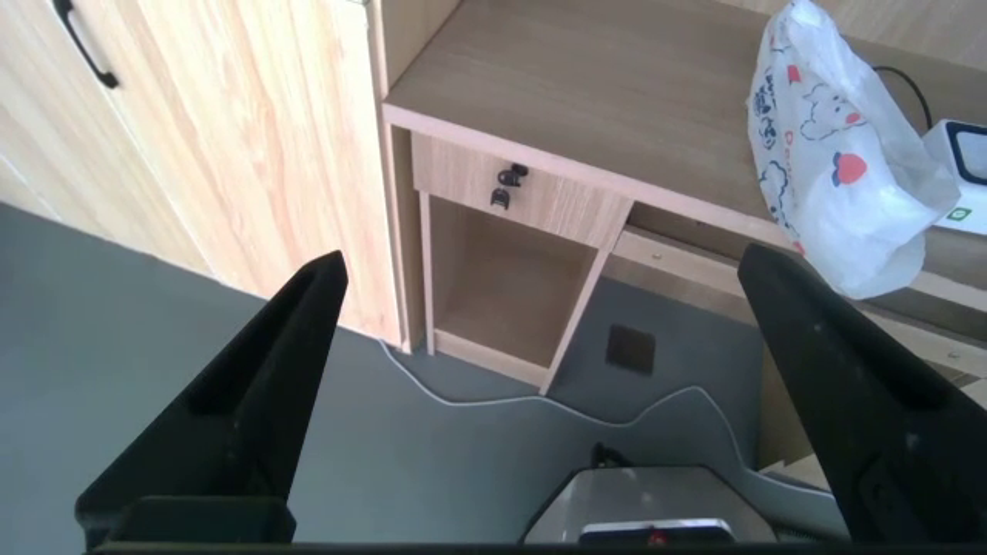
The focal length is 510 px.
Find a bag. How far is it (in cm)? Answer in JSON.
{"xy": [858, 190], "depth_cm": 43.5}
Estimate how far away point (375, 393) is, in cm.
113.1
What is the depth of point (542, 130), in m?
0.59
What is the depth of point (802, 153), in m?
0.48
